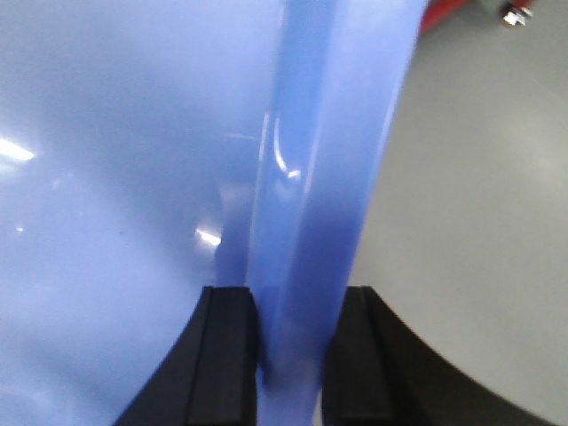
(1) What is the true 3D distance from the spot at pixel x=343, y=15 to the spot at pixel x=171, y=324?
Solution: ~14.7cm
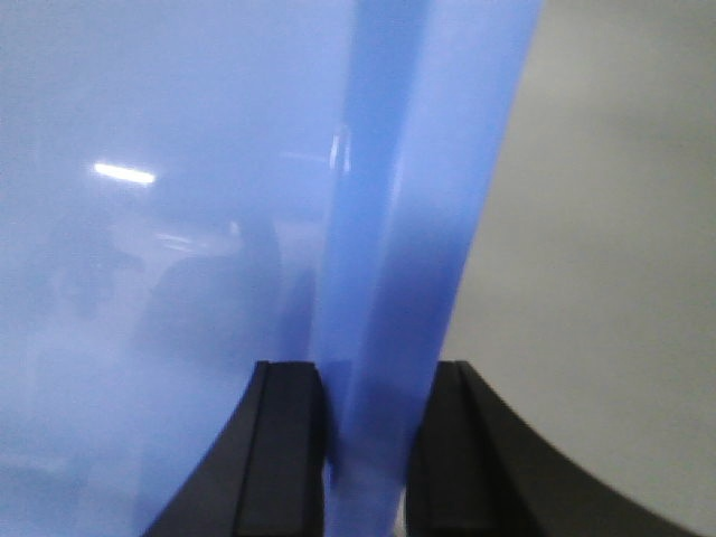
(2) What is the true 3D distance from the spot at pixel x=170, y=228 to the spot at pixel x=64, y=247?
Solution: ~3.0cm
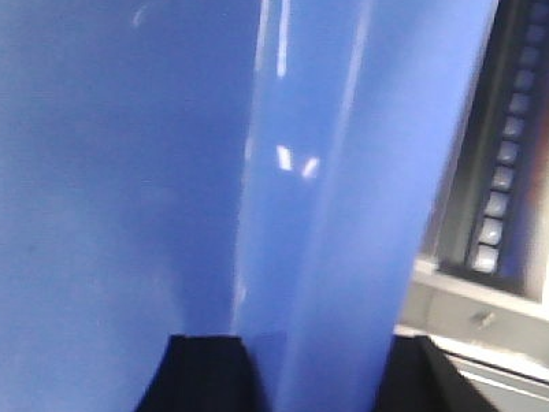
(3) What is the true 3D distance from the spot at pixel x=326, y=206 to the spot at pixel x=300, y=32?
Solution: ~9.4cm
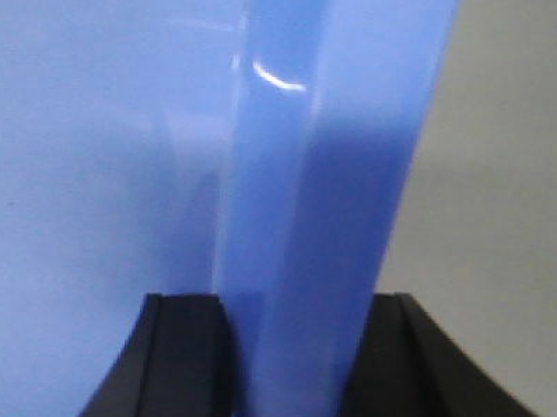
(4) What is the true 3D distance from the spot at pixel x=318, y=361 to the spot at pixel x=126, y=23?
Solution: ~7.9cm
